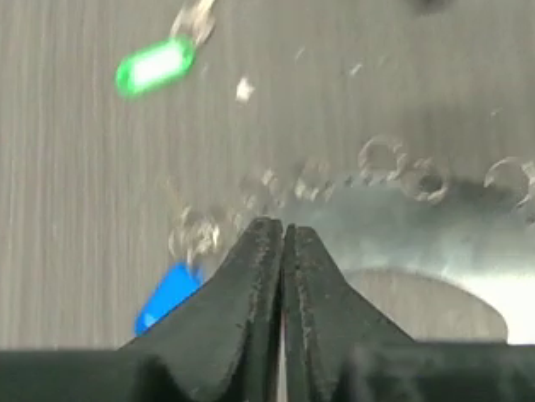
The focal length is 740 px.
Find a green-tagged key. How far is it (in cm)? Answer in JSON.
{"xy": [157, 65], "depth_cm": 43.1}
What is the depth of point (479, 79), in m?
0.39
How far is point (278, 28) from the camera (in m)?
0.42
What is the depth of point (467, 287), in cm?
35.6
